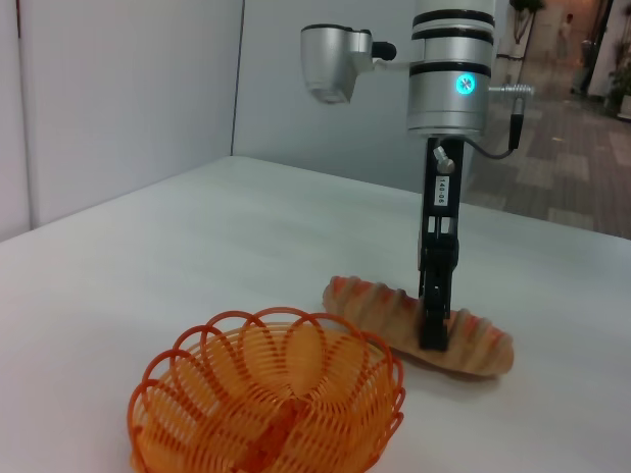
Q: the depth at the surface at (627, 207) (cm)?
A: ~244.9 centimetres
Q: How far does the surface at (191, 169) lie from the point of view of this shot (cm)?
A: ~79.6 centimetres
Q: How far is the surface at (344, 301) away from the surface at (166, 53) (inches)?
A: ~15.5 inches
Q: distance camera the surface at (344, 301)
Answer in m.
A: ~0.437 metres
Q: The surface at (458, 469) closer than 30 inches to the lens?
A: yes
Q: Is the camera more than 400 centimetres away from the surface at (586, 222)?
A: no
